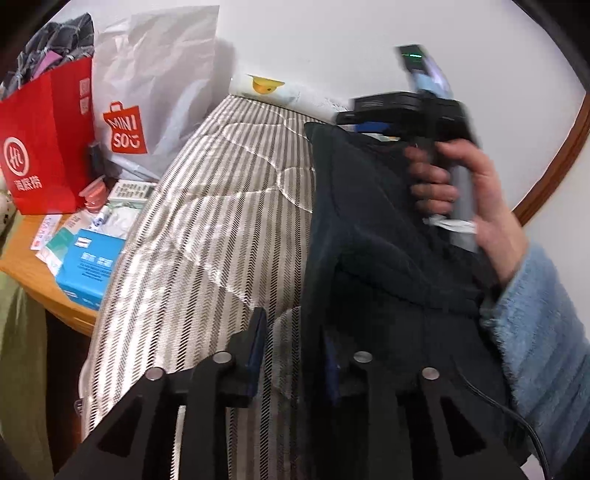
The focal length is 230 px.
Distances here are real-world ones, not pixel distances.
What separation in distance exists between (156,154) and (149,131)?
4.4 cm

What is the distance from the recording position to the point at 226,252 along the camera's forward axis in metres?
0.142

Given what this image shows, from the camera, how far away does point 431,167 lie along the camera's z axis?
17.6cm

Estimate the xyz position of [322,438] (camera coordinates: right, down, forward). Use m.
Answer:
(0.017, 0.098, 0.093)

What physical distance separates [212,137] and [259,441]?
0.873 feet

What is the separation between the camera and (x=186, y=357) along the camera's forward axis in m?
0.099

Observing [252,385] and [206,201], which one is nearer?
[252,385]

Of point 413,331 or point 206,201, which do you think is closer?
point 413,331

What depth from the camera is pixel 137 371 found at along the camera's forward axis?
8.4 cm

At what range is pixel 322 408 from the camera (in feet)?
0.336

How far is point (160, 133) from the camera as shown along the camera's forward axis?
0.908 feet

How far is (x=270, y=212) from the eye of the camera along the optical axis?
6.93 inches

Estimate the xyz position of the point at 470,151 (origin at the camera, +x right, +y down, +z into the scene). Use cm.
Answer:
(16.2, -9.4, 13.8)

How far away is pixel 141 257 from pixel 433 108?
0.260 metres

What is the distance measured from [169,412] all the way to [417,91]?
28.7 centimetres

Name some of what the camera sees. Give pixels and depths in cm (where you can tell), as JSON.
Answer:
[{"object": "striped bed", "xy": [221, 236], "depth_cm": 14.6}, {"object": "wooden side table", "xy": [33, 277]}, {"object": "white Miniso bag", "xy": [147, 99], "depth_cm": 21.7}, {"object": "dark fleece garment", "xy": [372, 258], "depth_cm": 13.6}, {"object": "red bag", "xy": [44, 144]}, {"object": "blue box", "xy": [92, 266]}]

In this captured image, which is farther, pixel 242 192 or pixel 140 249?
pixel 242 192

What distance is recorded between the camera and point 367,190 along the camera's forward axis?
18.0 cm
